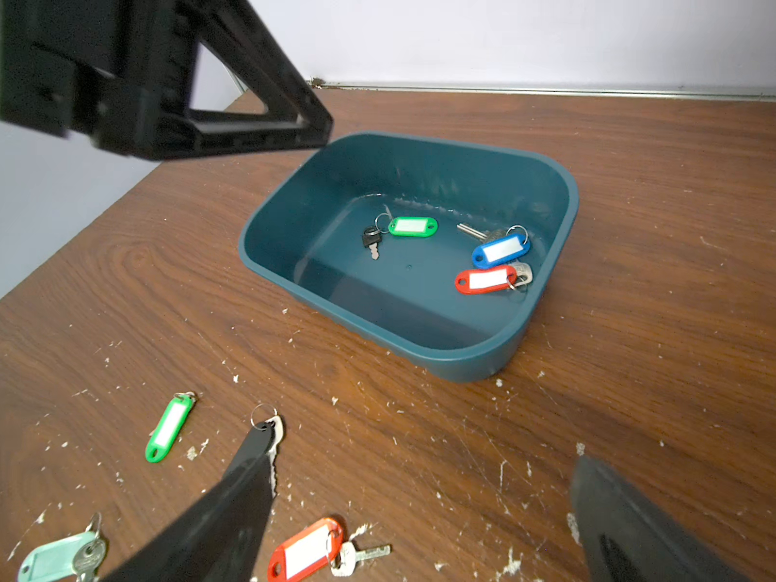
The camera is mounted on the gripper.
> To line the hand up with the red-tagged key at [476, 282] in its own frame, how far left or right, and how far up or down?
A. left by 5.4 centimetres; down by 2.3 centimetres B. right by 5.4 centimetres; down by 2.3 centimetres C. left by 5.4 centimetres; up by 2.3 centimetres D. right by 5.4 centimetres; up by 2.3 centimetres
B
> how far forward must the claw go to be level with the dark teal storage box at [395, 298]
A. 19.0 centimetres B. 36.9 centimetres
A
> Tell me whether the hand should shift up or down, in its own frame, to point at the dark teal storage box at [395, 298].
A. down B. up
A
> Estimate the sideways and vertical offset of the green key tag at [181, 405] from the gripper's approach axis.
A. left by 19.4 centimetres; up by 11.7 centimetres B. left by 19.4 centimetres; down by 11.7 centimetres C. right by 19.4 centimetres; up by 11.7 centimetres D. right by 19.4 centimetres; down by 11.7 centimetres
B
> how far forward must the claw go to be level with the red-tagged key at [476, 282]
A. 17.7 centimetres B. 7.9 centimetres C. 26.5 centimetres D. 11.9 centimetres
A
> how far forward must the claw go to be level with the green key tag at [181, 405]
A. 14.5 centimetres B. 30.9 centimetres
A
